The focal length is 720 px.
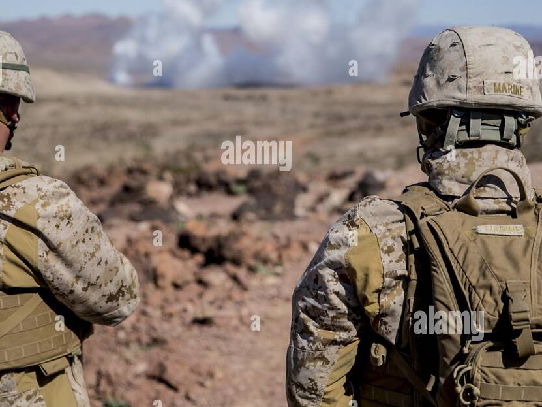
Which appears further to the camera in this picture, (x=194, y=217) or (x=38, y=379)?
(x=194, y=217)

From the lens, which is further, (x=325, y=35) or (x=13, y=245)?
(x=325, y=35)

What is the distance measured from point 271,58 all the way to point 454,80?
71.1 m

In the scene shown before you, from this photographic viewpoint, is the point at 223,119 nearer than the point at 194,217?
No

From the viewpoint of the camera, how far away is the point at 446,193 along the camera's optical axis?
221 cm

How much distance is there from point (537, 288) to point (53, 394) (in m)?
1.71

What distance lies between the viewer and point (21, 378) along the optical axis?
99.3 inches

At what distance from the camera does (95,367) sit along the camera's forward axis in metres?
5.49

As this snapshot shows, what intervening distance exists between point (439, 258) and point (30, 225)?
132cm

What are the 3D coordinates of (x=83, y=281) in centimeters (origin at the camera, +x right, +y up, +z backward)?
(-66, -27, -252)

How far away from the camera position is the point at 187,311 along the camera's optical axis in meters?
6.55

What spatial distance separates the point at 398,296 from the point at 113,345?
4216mm

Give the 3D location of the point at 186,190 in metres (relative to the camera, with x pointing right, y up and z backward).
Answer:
(-1.45, 0.22, -12.25)

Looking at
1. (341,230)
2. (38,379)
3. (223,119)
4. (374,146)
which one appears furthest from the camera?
(223,119)

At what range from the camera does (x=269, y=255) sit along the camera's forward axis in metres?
7.60

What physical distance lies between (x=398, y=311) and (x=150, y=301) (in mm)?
4838

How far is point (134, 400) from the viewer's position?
16.7 feet

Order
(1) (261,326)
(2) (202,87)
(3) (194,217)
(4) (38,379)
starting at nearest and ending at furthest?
1. (4) (38,379)
2. (1) (261,326)
3. (3) (194,217)
4. (2) (202,87)

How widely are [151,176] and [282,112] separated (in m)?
25.3

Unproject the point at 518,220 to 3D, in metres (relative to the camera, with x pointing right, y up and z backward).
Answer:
(0.71, -0.05, -2.07)

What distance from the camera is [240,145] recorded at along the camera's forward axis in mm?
22507

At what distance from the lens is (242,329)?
625cm

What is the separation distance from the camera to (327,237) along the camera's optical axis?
2.13m
